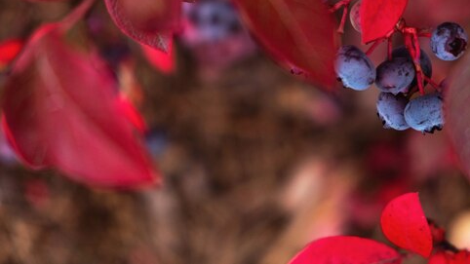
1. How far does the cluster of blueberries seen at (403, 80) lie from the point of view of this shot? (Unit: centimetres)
28.6
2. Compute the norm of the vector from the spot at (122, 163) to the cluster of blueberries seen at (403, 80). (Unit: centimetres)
9.4
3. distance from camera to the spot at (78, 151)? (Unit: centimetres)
22.7
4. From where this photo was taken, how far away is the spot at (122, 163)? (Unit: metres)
0.226
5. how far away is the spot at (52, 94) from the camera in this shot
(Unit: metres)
0.233
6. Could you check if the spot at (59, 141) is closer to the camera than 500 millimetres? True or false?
True
